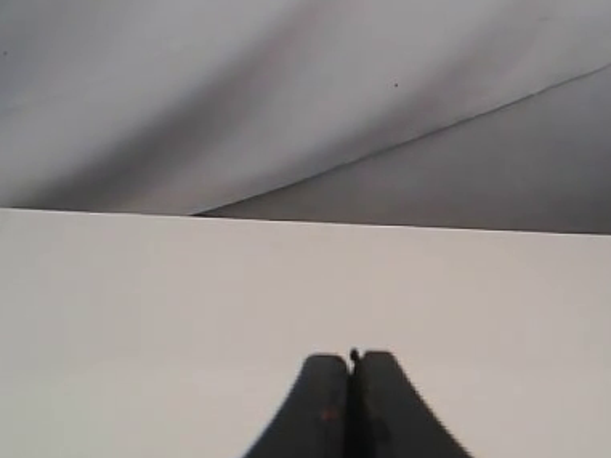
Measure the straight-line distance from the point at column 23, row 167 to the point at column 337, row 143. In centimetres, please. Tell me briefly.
Around 38.4 cm.

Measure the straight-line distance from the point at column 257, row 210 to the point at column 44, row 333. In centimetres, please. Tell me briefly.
Around 51.5 cm.

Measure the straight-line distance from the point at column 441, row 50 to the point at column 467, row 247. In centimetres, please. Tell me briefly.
Around 34.6 cm.

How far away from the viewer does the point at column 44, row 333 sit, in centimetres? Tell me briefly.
That's 54.1 cm.

